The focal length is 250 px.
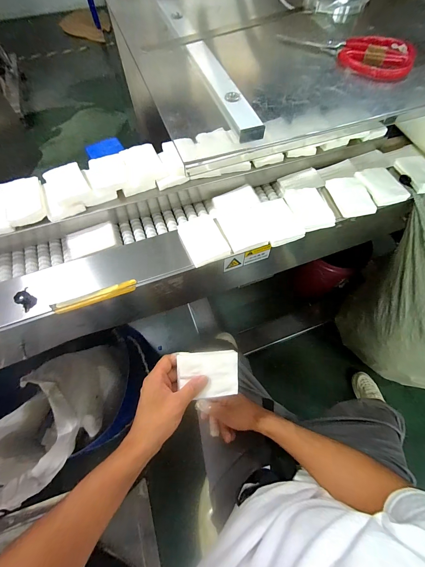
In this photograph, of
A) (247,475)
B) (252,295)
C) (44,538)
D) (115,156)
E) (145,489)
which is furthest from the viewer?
(252,295)

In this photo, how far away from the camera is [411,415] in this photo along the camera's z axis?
117.4cm

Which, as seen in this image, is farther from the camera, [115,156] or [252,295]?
[252,295]

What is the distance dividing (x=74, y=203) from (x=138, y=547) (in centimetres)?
95.5

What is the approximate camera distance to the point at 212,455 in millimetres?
558

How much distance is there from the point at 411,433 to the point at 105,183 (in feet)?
5.229

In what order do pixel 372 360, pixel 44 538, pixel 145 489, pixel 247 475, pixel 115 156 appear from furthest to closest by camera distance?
pixel 372 360, pixel 145 489, pixel 115 156, pixel 247 475, pixel 44 538

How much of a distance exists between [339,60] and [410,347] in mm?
906

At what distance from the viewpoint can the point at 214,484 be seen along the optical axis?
1.737 ft

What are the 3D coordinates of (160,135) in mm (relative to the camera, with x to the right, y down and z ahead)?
(-125, -352, 598)

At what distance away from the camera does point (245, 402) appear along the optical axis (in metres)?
0.517

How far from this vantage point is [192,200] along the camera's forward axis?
2.114 feet

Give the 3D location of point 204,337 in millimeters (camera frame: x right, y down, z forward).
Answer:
(-44, 284, 1321)

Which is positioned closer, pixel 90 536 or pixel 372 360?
pixel 90 536

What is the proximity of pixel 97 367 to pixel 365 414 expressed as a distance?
2.689 ft

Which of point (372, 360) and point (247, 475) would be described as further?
point (372, 360)

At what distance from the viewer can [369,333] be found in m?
0.984

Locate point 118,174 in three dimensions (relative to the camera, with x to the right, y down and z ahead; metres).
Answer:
(-0.209, -0.241, 0.557)

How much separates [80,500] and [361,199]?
0.687 metres

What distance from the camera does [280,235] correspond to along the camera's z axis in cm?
49.2

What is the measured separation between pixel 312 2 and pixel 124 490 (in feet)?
2.734

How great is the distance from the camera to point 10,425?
71.3 cm

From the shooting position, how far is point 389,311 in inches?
32.82
